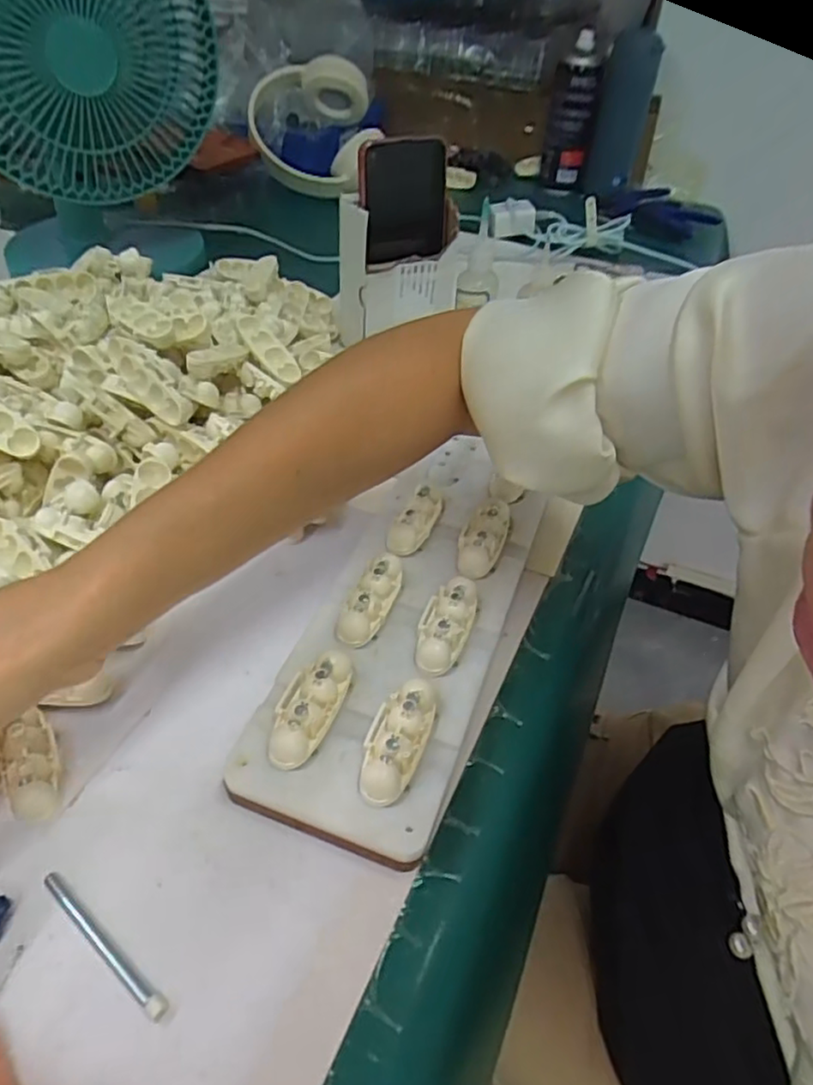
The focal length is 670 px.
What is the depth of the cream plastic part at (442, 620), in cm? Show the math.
Opposite edges: (463, 577), (427, 675)
Physical size across the line of sight ≈ 5.7 cm
Apparent size = √((463 - 427)² + (675 - 577)²) = 104 px
Depth = focal length · physical size / apparent size = 670 · 5.7 / 104 = 36.7 cm
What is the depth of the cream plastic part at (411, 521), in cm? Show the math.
Opposite edges: (433, 488), (397, 556)
Physical size across the line of sight ≈ 4.9 cm
Apparent size = √((433 - 397)² + (556 - 488)²) = 77 px
Depth = focal length · physical size / apparent size = 670 · 4.9 / 77 = 42.6 cm
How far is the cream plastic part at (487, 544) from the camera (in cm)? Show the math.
Opposite edges: (498, 499), (467, 578)
Physical size across the line of sight ≈ 5.2 cm
Apparent size = √((498 - 467)² + (578 - 499)²) = 85 px
Depth = focal length · physical size / apparent size = 670 · 5.2 / 85 = 41.0 cm
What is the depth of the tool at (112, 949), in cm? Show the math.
Opposite edges: (48, 874), (163, 1016)
Physical size across the line of sight ≈ 7.4 cm
Apparent size = √((163 - 48)² + (1016 - 874)²) = 183 px
Depth = focal length · physical size / apparent size = 670 · 7.4 / 183 = 27.1 cm
